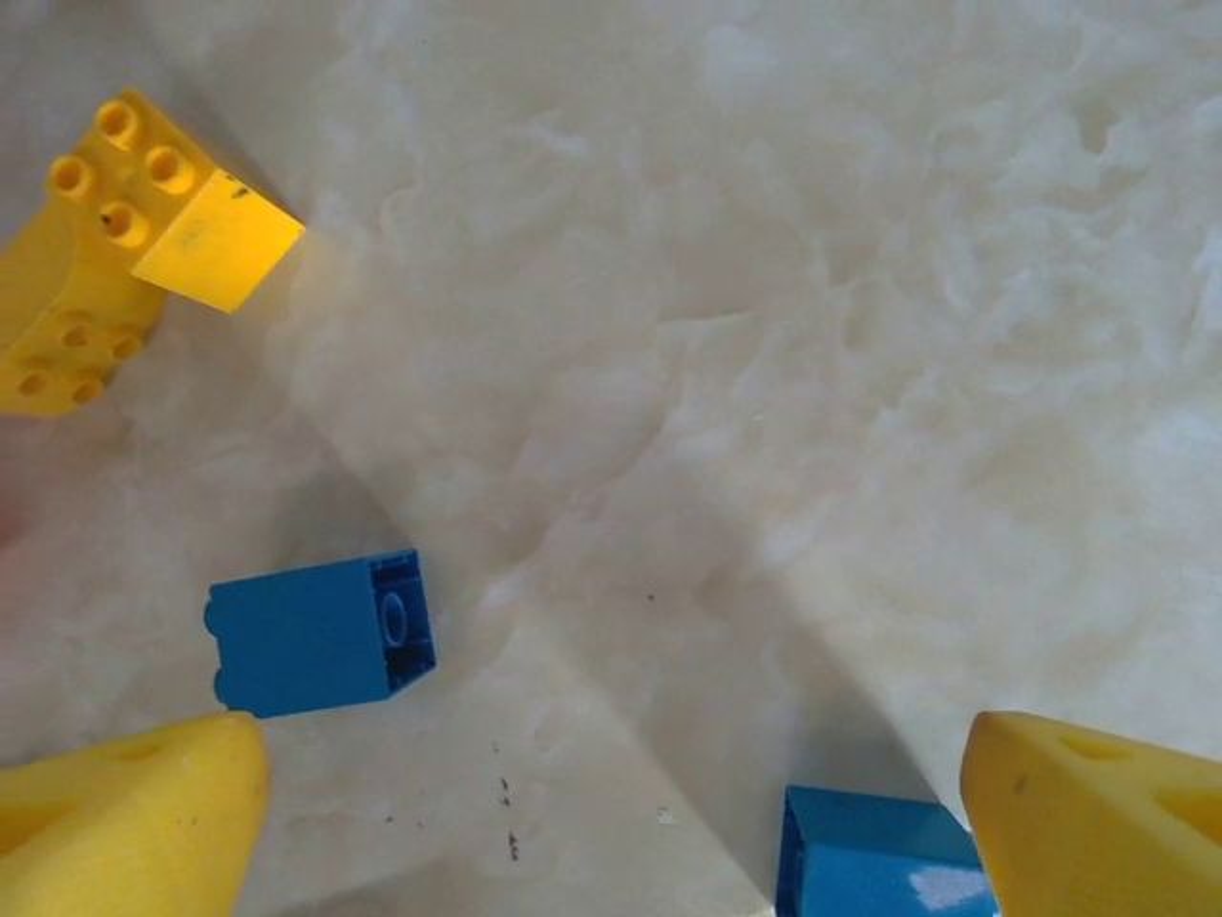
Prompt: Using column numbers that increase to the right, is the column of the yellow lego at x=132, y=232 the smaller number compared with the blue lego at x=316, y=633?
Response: Yes

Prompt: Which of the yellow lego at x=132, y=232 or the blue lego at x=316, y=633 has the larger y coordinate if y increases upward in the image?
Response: The yellow lego

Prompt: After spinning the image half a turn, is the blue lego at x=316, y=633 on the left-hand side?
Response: No

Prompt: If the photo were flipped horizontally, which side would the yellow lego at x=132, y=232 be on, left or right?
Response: Right

